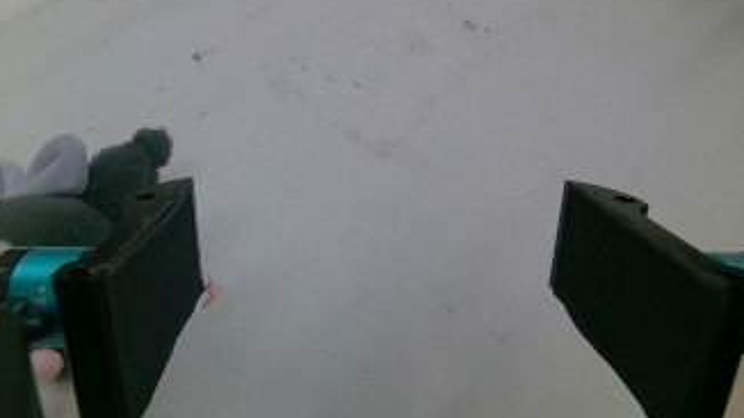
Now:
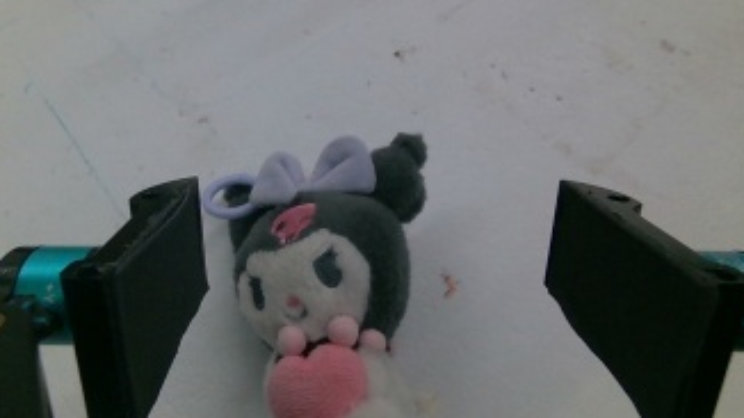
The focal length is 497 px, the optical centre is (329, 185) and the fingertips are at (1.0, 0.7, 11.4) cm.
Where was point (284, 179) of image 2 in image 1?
out of view
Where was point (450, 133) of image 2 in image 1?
[237, 131]
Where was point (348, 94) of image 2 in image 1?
[137, 102]
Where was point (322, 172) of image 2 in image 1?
[30, 176]
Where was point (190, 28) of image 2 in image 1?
out of view
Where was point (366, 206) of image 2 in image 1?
[54, 207]
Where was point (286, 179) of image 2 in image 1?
out of view
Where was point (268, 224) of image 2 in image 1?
out of view
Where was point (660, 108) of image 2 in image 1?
[457, 85]
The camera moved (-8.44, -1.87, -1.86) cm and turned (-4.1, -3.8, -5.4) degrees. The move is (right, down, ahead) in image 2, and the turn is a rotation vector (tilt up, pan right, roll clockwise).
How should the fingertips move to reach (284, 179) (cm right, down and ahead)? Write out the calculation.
Same point in image 1: out of view, so can't triangulate
Estimated depth ≈ 18.5 cm
Right of the camera = (x - centre x) × depth / focal length = (284 - 329) × 18.5 / 497 = -1.7 cm
Down from the camera = (y - centre y) × depth / focal length = (179 - 185) × 18.5 / 497 = -0.2 cm
From the fingertips = (right, down, depth) - fingertips = (-1.7, -0.2, 18.5) - (1.0, 0.7, 11.4) = (-2.7, -0.9, 7.1) cm
If I closed now, would that point be between the fingertips? no
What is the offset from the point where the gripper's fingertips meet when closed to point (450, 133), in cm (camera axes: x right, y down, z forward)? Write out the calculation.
Same point in image 1: (237, 131)
Lens distortion: small
Corrected for the turn = (237, 131) rotated by (4.1, 3.8, 5.4) degrees = (277, 88)
Shift in x = 277 - 450 = -173 px
Pixels from centre = 277 - 329 = -52 px
Depth = (focal length × move right - pixels from centre × move ahead) / shift = (497 × (-8.44) - (-52) × (-1.86)) / (-173) = (-4194.68 - 96.72) / (-173) = -4291.4 / (-173) = 24.8 cm
Right of the camera = (x - centre x) × depth / focal length = (450 - 329) × 24.8 / 497 = 6.0 cm
Down from the camera = (y - centre y) × depth / focal length = (133 - 185) × 24.8 / 497 = -2.6 cm
From the fingertips = (right, down, depth) - fingertips = (6.0, -2.6, 24.8) - (1.0, 0.7, 11.4) = (5.0, -3.3, 13.4) cm
If I closed now, would that point be between the fingertips? no
